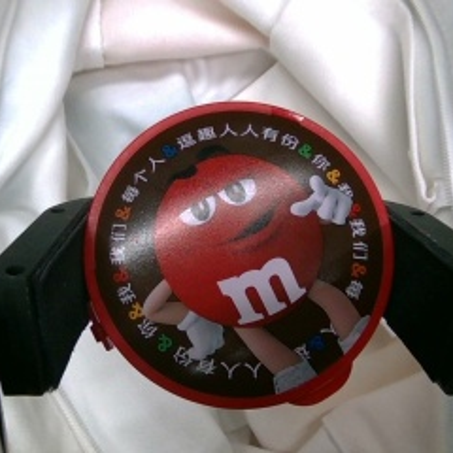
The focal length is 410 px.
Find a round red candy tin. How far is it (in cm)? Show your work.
Position in the image: (240, 234)
Opposite edges: (85, 254), (391, 254)
Span in the image = 391 - 85 = 306 px
Actual span ≈ 5.7 cm
Depth = focal length * actual span / span in the image = 410 * 5.7 / 306 = 7.6 cm
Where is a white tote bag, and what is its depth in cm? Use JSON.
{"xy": [40, 80], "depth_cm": 19.0}
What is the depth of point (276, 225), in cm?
7.4
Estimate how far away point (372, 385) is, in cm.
19.6
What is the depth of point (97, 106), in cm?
23.3
